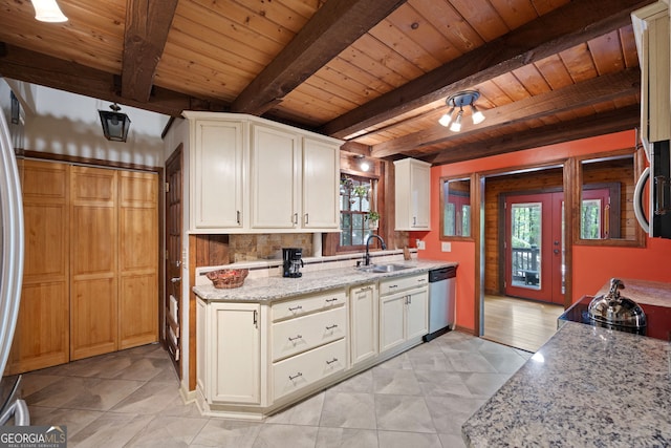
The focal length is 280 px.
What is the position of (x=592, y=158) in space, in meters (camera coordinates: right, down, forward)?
(2.56, -0.65, 2.79)

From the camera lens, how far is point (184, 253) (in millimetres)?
2336

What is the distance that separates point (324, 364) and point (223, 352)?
0.82 m

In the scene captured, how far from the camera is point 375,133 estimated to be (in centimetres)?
318

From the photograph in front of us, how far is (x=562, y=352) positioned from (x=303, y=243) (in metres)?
2.42

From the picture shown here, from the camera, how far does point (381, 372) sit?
269 cm

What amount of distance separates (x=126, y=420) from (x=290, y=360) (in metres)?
1.22

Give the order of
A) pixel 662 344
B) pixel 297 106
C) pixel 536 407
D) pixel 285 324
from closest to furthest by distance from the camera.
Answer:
pixel 536 407, pixel 662 344, pixel 285 324, pixel 297 106

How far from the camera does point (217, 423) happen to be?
199 centimetres

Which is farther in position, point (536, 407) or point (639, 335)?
point (639, 335)

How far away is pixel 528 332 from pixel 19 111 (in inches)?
195

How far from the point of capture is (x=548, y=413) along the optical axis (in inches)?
28.2

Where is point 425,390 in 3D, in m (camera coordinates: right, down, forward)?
(0.76, 1.42, 2.39)

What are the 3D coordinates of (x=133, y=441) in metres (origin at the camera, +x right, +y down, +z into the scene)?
(-1.31, 1.40, 1.82)

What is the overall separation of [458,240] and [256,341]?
114 inches

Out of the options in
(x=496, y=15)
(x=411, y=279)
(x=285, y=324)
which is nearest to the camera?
(x=496, y=15)

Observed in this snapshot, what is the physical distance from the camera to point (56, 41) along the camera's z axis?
160 centimetres

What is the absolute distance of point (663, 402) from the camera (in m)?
0.75

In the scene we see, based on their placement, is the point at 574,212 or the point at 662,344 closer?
the point at 662,344

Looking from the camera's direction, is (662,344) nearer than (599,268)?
Yes

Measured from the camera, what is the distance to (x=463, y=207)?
15.8ft

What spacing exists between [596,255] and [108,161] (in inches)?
197

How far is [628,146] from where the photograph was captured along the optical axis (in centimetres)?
259
